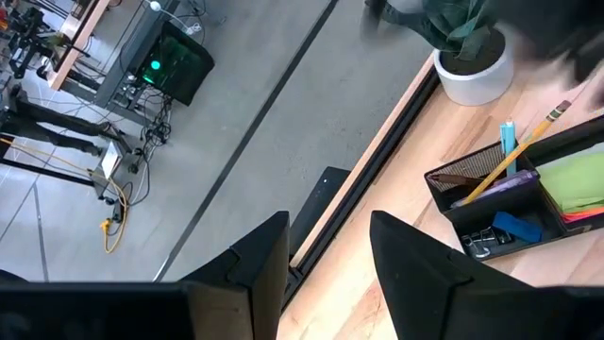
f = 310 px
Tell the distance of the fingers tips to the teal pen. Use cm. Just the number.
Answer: 29.4
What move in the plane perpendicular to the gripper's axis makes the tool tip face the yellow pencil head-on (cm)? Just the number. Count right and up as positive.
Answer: 22.7, 1.2
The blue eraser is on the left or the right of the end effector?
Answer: right
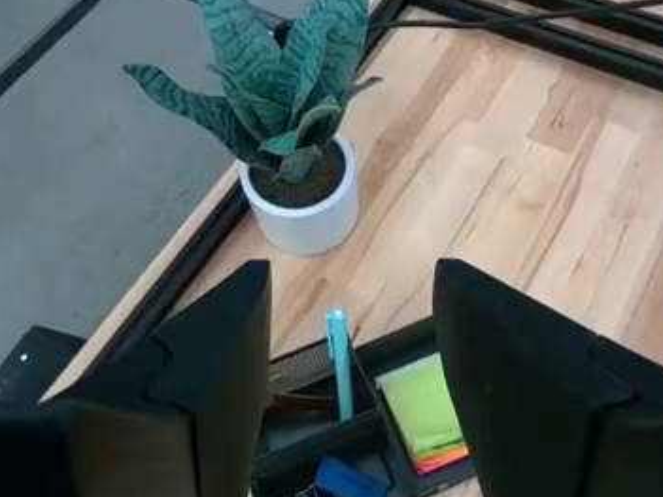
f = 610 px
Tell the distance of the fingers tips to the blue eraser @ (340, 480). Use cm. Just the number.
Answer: 36.9
